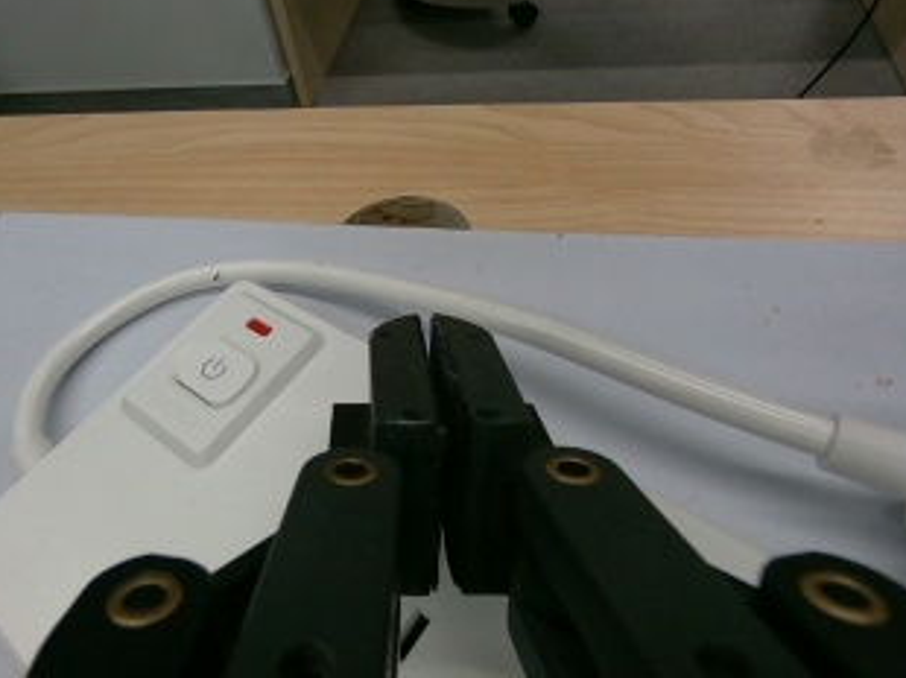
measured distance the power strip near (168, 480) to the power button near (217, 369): 1 inch.
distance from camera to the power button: 5 inches.
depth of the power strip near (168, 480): 5 inches.
